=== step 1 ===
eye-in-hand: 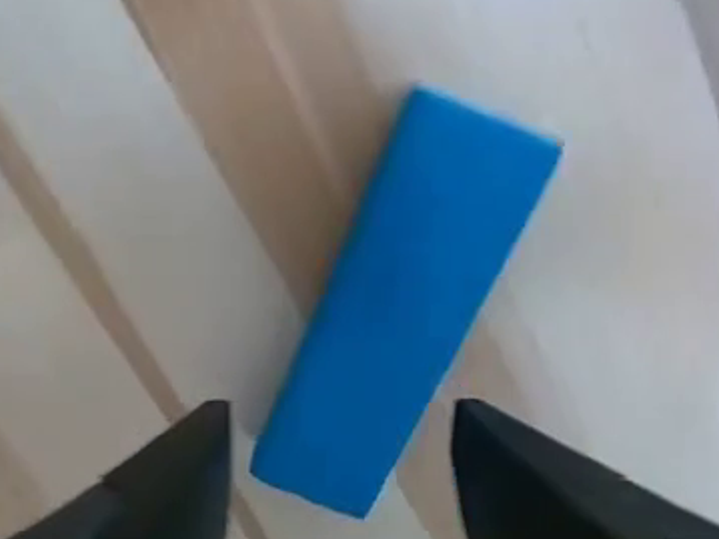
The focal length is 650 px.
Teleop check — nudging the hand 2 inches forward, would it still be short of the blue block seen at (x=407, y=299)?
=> no
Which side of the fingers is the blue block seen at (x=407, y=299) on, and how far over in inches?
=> 0.6 inches to the right
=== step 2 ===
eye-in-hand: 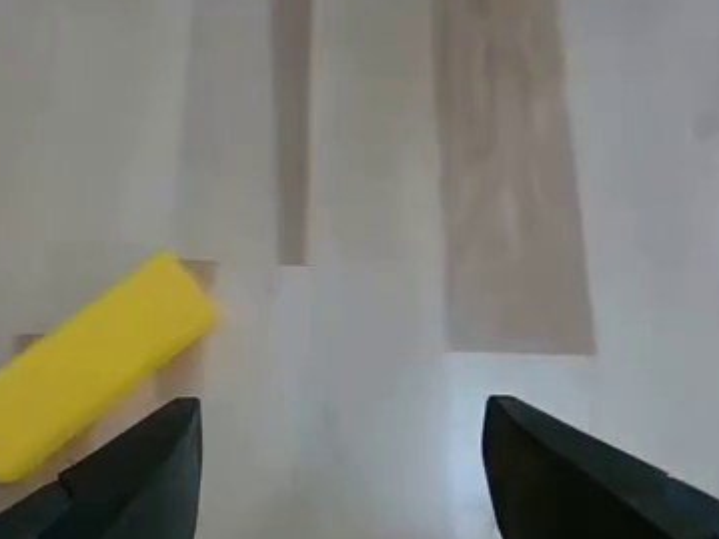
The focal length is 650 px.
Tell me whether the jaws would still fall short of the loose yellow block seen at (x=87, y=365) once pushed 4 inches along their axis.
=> no
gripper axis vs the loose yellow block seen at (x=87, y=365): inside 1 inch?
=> no
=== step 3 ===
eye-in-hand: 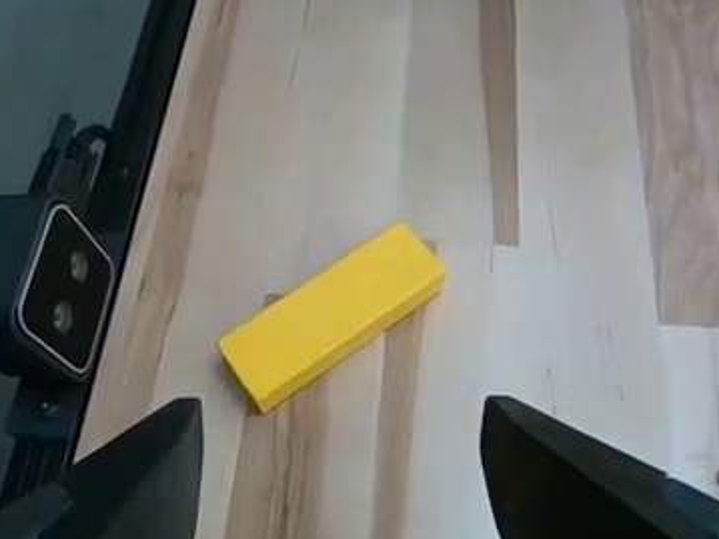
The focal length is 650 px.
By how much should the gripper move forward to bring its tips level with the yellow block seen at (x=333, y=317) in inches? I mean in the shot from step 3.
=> 3.9 inches
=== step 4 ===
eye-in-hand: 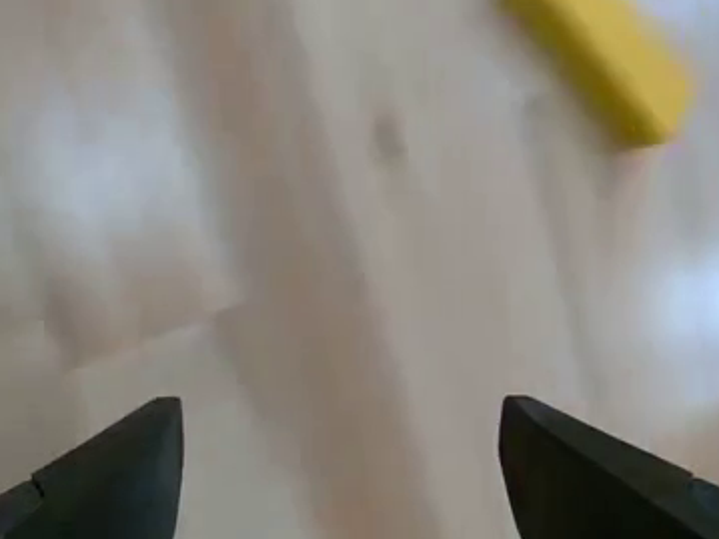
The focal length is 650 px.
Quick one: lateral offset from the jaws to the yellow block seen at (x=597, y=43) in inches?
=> 3.5 inches to the right
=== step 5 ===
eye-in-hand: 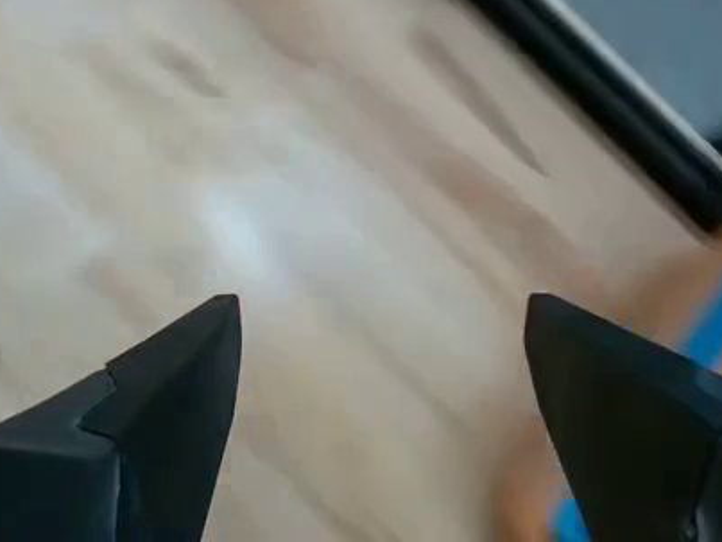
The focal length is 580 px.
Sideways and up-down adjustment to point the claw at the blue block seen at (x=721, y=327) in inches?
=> 6.9 inches to the right / 3.3 inches down
